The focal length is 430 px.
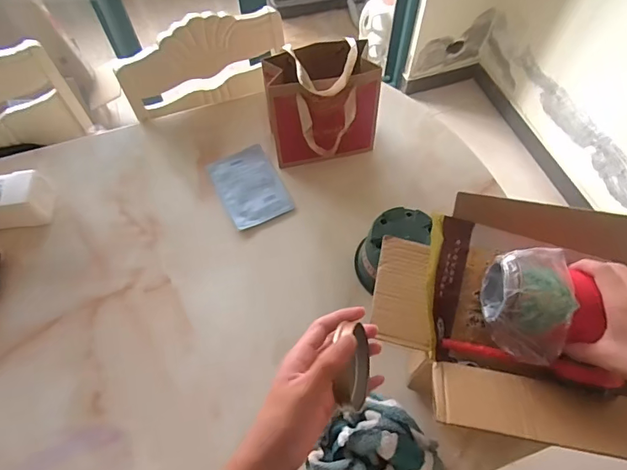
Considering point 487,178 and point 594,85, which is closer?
point 487,178

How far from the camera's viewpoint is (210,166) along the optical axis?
2.851ft

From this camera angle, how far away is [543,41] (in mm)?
1596

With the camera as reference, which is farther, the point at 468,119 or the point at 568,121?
the point at 468,119

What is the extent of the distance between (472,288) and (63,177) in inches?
30.75

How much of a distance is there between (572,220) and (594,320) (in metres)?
0.147

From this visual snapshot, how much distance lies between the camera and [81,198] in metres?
0.833

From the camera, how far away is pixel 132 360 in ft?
2.245

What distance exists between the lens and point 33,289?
2.474 feet

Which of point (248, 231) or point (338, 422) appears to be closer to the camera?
point (338, 422)

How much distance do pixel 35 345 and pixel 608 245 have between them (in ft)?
2.815

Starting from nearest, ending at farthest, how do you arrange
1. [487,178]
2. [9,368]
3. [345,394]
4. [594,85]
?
[345,394], [9,368], [487,178], [594,85]

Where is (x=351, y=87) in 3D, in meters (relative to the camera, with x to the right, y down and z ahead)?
(0.064, -0.250, 0.735)

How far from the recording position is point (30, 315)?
2.389ft

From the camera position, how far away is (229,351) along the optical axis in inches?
26.93

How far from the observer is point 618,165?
1460mm

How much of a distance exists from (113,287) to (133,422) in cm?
23.0

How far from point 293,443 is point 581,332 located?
0.331 meters

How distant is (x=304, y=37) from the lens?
2287 millimetres

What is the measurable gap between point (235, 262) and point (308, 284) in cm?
13.6

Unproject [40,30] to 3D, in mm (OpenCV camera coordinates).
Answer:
(-1069, -799, 1691)

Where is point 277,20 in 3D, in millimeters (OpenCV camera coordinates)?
(-78, -463, 932)

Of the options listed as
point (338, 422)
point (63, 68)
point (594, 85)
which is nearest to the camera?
point (338, 422)
